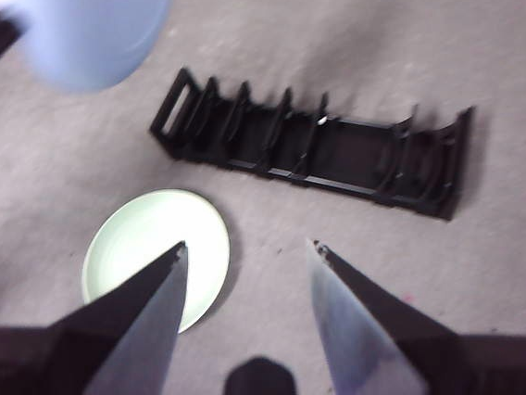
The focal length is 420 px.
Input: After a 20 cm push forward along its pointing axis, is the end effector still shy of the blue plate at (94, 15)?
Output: No
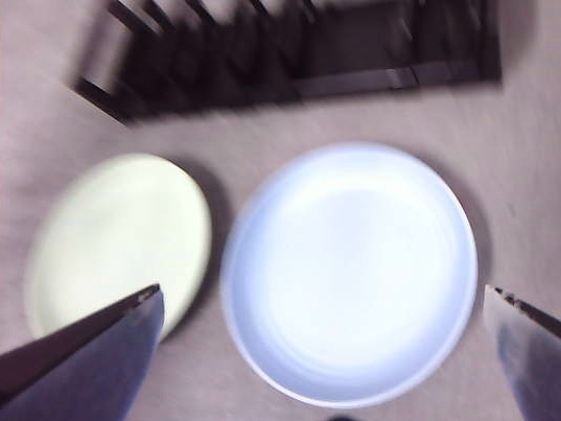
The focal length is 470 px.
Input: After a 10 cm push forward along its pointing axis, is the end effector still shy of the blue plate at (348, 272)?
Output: Yes
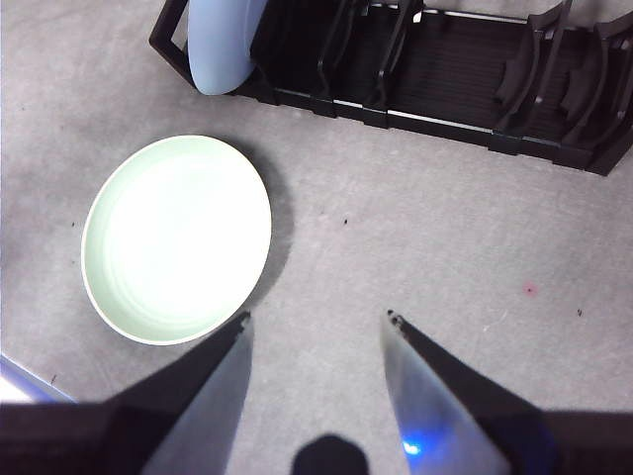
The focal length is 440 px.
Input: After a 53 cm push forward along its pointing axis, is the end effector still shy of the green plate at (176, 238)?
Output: No
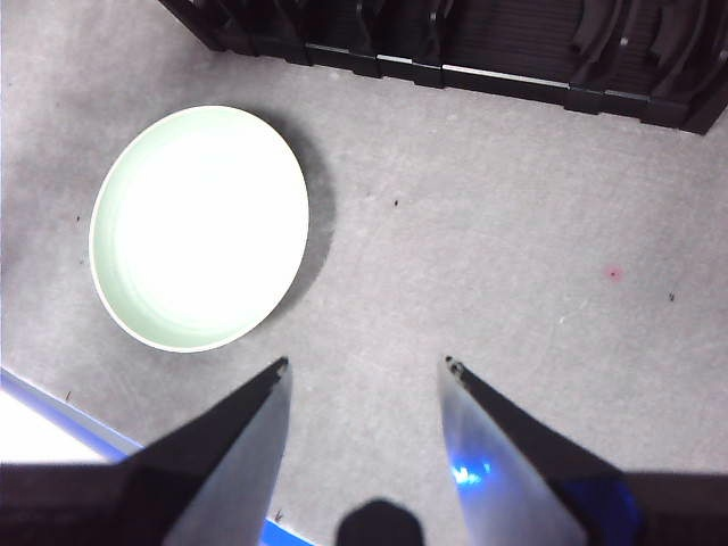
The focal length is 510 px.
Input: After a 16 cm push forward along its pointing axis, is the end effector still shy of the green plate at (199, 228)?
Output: Yes
